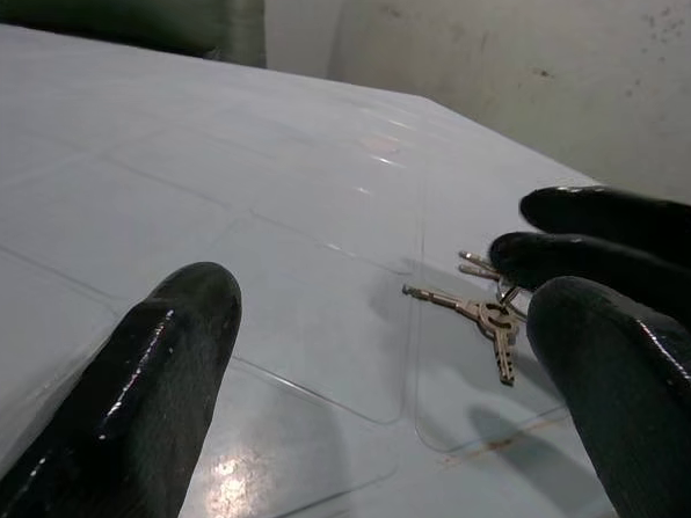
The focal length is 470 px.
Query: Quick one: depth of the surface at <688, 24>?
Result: 82.1 centimeters.
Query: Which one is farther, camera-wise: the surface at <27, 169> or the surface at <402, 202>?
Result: The surface at <402, 202>.
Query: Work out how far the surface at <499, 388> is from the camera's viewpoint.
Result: 18.8 centimeters.
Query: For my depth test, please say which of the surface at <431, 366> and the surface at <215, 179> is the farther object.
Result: The surface at <215, 179>.
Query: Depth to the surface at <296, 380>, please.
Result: 16.5 centimeters.
